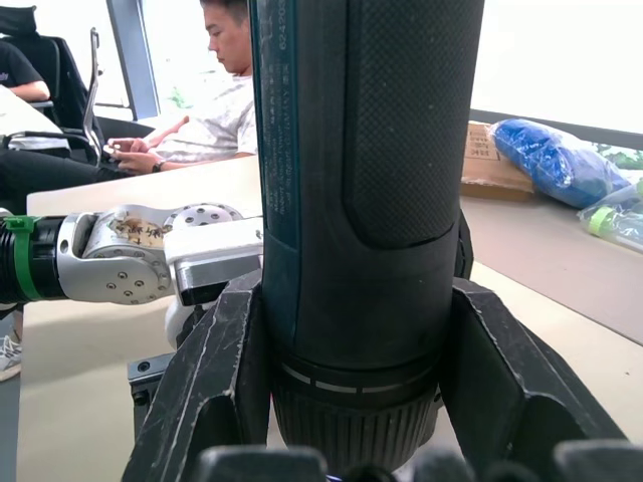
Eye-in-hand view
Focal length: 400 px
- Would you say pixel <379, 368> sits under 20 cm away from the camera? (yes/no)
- yes
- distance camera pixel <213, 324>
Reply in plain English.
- Looks like 6.8 cm.
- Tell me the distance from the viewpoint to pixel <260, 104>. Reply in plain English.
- Depth: 6.5 cm.
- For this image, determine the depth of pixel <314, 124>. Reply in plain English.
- Depth: 5.8 cm.
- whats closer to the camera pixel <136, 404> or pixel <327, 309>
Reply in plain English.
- It's pixel <327, 309>.
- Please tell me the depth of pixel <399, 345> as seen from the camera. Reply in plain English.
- About 7.0 cm from the camera.
